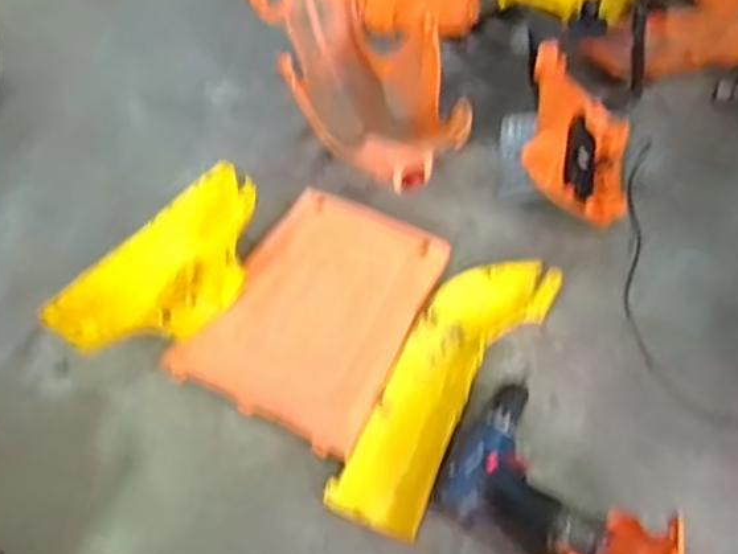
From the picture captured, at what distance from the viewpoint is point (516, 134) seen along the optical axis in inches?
44.57

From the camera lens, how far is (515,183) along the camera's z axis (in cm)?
109.7

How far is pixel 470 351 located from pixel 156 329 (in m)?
0.41

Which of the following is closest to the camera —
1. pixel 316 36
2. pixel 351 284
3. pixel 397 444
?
pixel 397 444

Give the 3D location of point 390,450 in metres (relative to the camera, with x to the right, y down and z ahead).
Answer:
(0.026, 0.205, 0.879)

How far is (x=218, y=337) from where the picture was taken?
96.0 centimetres

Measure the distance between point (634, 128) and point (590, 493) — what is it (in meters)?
0.59

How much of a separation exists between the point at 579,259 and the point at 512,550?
1.360 ft

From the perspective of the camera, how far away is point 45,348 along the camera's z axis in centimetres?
97.3

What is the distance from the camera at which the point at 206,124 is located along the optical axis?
123.2 centimetres

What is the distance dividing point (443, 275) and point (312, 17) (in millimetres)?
501

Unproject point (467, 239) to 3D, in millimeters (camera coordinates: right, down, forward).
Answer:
(141, -53, 1065)

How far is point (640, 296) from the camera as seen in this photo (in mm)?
993

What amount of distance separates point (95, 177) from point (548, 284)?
774 millimetres

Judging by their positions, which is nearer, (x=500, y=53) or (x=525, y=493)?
(x=525, y=493)

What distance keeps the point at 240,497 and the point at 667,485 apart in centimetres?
48.6

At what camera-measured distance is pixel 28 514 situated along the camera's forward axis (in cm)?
85.1

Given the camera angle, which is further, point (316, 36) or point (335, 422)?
point (316, 36)

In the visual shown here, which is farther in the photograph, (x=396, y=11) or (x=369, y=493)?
(x=396, y=11)

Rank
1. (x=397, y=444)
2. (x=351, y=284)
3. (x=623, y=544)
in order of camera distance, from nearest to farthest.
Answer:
(x=623, y=544)
(x=397, y=444)
(x=351, y=284)

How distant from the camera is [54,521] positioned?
849 mm

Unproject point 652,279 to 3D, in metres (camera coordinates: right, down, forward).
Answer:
(0.383, 0.004, 1.013)

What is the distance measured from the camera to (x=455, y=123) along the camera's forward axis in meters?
0.93
